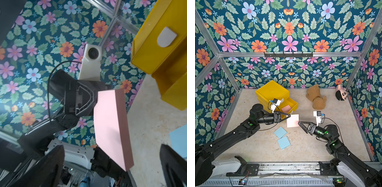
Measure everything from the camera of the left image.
Question: Determine whether the bottom drawer at column 181, row 90 is within 0.5 m of the end-effector fingertips.
1. No
2. Yes
Answer: 2

